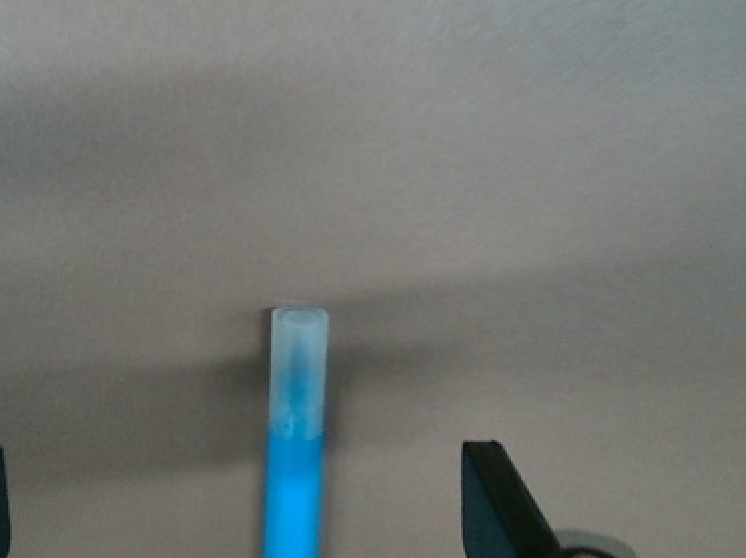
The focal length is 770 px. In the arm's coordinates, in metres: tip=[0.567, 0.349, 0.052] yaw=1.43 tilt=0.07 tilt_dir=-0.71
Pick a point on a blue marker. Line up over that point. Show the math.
Blue marker: pixel (302, 331)
Spot straight below the gripper: (253, 354)
Gap right in the image ≈ 0.014 m
Gap up in the image ≈ 0.009 m
Image right, in the arm's axes = (cos(yaw), sin(yaw)) = (cos(1.43), sin(1.43)) = (0.140, 0.990)
Image up, in the arm's axes = (-sin(yaw), cos(yaw)) = (-0.990, 0.140)
Move = gap right × image right + gap up × image up = 0.014 × (0.140, 0.990) + 0.009 × (-0.990, 0.140) = (-0.007, 0.015) m
Goal = tip + move = (0.567, 0.349) + (-0.007, 0.015) = (0.560, 0.364) m
Distance to move = √((-0.007)² + 0.015²) = 0.017 m
Lined up before the move (within 0.02 m)? 0.017 < 0.02, so yes
